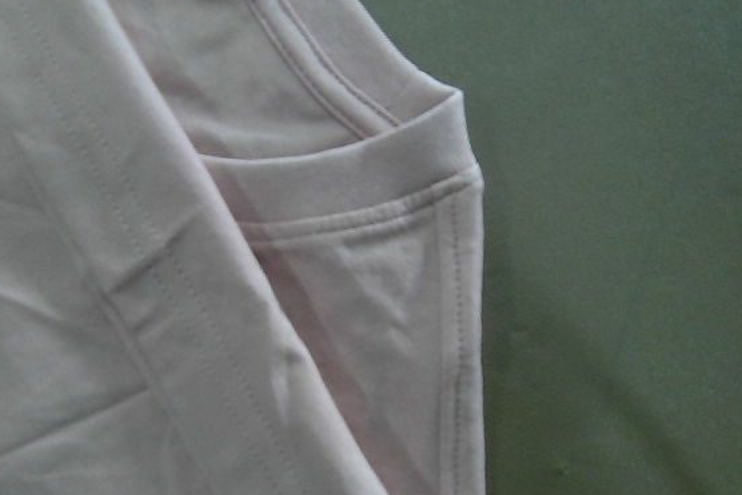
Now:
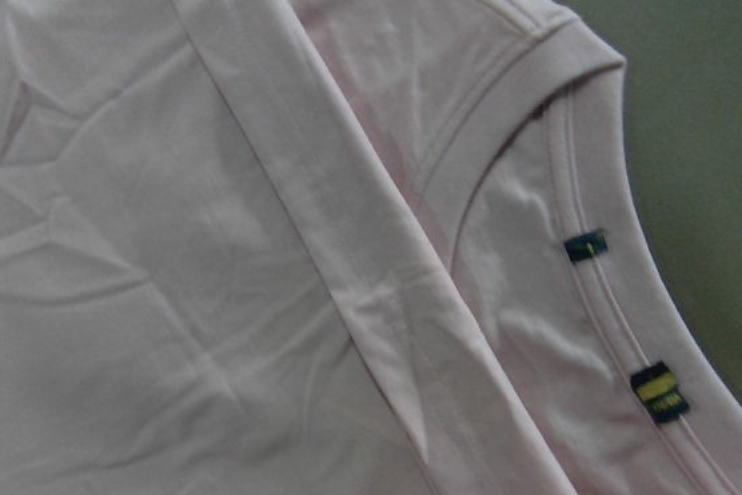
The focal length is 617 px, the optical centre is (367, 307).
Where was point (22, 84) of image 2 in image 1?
out of view
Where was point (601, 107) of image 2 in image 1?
out of view
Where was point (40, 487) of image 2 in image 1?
out of view
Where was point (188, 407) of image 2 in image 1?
out of view
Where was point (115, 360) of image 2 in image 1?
out of view
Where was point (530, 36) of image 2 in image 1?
out of view
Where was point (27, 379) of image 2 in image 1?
out of view
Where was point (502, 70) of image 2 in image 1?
out of view
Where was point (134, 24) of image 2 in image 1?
out of view
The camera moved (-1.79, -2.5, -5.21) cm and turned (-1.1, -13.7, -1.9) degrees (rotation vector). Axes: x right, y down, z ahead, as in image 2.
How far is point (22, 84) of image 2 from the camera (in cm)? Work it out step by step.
In image 1: out of view, so can't triangulate
Depth ≈ 25.8 cm
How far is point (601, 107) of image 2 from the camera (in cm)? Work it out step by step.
In image 1: out of view, so can't triangulate
Depth ≈ 20.2 cm
